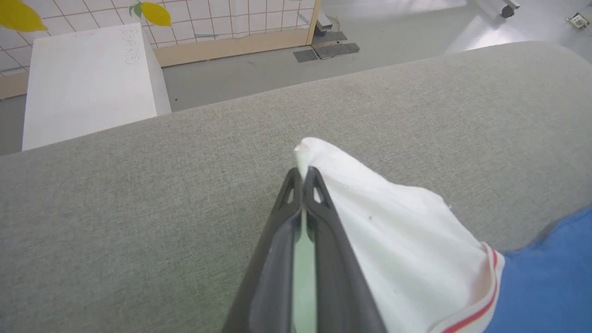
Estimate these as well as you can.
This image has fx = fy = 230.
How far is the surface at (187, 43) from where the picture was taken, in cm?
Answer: around 60.2 centimeters
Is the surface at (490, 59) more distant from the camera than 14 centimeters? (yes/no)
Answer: yes
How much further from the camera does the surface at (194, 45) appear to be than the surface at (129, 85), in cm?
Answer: around 18.8 centimeters
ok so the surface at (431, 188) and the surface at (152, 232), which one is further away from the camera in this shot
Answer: the surface at (431, 188)
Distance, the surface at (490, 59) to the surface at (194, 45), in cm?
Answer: around 65.4 centimeters
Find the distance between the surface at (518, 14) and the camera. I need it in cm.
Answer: around 117.0 centimeters
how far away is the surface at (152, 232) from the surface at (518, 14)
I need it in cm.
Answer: around 188.1 centimeters
